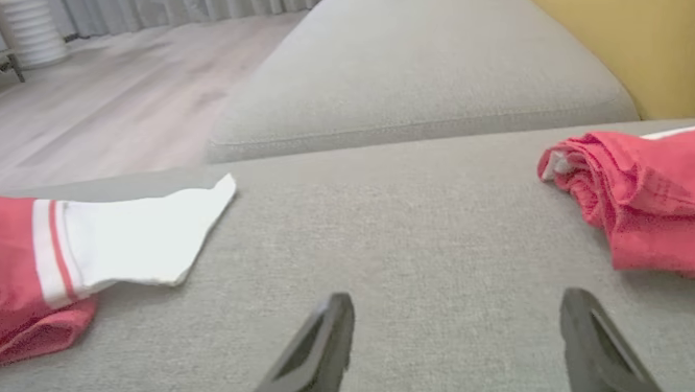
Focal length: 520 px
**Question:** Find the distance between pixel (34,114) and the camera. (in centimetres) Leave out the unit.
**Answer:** 237.7

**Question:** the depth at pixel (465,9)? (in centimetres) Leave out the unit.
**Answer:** 99.9

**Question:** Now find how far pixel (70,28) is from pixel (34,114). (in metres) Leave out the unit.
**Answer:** 1.977

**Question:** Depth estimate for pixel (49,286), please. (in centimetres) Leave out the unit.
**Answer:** 28.5

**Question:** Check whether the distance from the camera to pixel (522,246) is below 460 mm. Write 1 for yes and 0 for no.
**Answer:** 1

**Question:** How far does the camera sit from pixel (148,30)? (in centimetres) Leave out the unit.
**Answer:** 384.8

